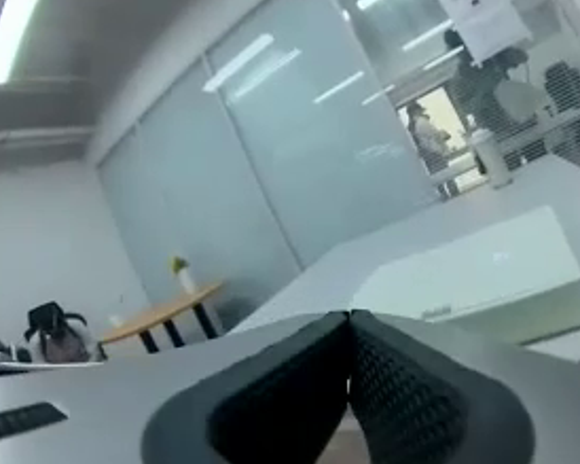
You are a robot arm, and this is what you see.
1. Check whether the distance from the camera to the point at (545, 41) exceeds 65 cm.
Yes.
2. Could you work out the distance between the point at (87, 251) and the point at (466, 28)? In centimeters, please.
385.8 cm.
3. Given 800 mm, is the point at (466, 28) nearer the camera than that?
No.
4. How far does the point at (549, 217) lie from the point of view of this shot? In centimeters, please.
38.6 cm.
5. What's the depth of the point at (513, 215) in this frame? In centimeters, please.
62.7 cm.
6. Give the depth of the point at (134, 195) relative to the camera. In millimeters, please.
3147 mm.
